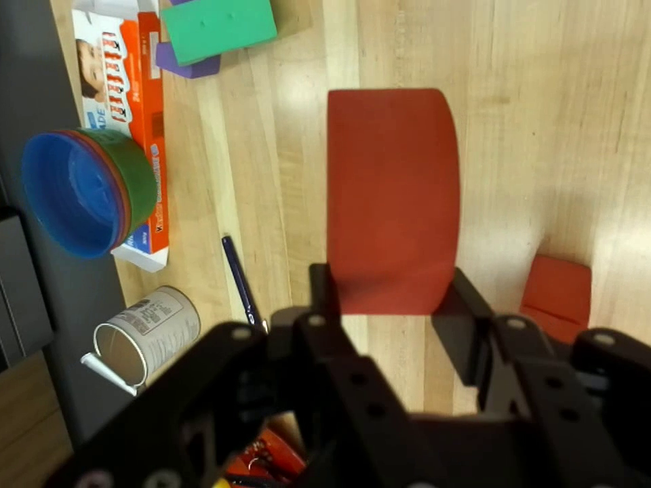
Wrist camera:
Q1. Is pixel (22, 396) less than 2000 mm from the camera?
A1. No

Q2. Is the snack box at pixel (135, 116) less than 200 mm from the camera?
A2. No

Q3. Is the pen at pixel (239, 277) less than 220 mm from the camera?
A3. No

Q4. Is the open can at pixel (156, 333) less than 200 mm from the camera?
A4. No

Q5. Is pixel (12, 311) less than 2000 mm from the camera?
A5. No

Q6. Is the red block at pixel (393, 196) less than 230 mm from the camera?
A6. Yes

